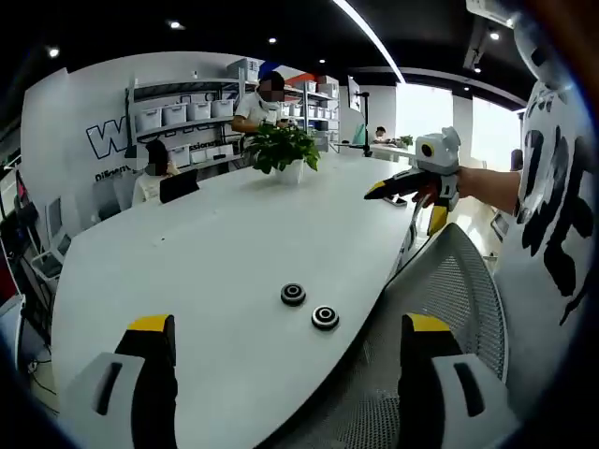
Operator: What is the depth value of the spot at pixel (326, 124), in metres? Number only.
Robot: 3.842
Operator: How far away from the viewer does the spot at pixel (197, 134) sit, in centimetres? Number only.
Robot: 230.9
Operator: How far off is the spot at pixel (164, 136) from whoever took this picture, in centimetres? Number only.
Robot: 195.4
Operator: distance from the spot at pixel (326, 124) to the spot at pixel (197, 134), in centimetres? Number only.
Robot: 270.0
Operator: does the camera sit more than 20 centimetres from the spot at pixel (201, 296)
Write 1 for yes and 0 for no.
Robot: 1
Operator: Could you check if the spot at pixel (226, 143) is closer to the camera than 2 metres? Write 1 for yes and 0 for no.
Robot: 0
